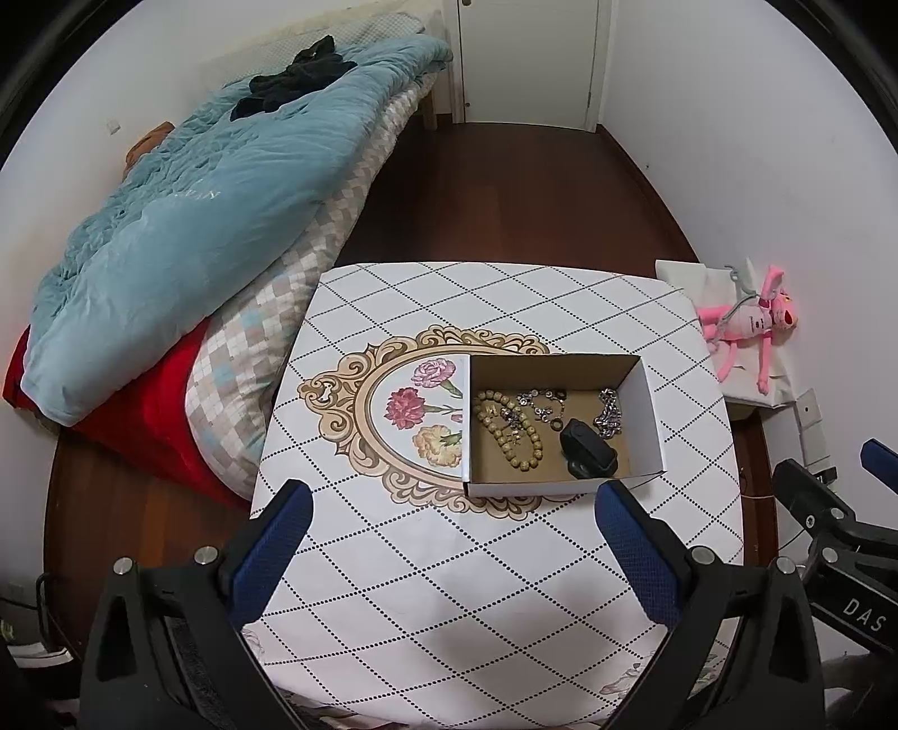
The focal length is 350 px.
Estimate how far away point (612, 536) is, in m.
0.096
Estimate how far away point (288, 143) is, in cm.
45.5
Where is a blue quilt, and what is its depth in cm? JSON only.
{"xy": [207, 209], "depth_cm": 35.2}
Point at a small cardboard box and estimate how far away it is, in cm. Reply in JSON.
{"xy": [575, 373], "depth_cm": 34.0}
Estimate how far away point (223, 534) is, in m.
0.682
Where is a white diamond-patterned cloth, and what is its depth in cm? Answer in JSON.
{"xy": [428, 614], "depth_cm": 27.1}
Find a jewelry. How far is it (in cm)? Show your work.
Location: (509, 411)
Edge pixels: (483, 391), (537, 466)
Apparent size = √((537 − 483)² + (466 − 391)²) = 92 px
Real size ≈ 9.7 cm
Distance from the camera = focal length × real size / apparent size = 350 × 9.7 / 92 = 36.9 cm
